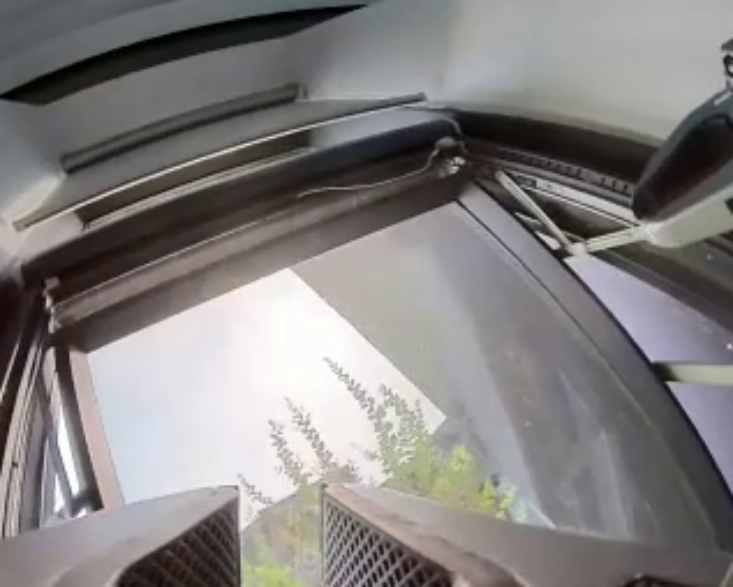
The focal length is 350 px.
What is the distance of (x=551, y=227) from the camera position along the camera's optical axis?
51.9 cm

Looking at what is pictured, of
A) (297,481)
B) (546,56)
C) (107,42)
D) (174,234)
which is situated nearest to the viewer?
(297,481)

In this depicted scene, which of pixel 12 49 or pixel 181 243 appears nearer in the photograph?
pixel 181 243

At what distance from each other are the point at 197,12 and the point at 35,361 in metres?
1.152

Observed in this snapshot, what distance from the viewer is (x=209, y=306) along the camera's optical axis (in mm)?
417

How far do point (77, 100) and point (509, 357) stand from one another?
3.778 ft

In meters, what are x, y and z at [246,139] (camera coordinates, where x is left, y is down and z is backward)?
(0.181, -0.246, -0.503)

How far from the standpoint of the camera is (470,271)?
1.758 ft

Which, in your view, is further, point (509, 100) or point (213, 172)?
point (213, 172)

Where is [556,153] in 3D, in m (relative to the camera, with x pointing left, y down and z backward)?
(-0.273, -0.197, -0.469)

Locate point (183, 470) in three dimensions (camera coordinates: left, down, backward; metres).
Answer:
(0.179, 0.180, -0.293)

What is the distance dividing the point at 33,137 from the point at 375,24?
81.7 cm

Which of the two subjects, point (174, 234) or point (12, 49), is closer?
point (174, 234)

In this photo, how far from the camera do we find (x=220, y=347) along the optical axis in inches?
15.23

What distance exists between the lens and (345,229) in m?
0.510

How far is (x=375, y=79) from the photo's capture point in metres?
0.758

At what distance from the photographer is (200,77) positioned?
85.1cm

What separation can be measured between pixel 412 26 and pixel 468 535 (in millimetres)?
791

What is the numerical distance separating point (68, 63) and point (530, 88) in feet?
3.831

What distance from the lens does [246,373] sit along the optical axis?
37.3 centimetres

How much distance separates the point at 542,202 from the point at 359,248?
28.7 centimetres

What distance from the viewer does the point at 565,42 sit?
416mm

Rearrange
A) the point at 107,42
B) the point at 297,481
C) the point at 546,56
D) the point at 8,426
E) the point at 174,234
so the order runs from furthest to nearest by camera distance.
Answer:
1. the point at 107,42
2. the point at 546,56
3. the point at 174,234
4. the point at 297,481
5. the point at 8,426
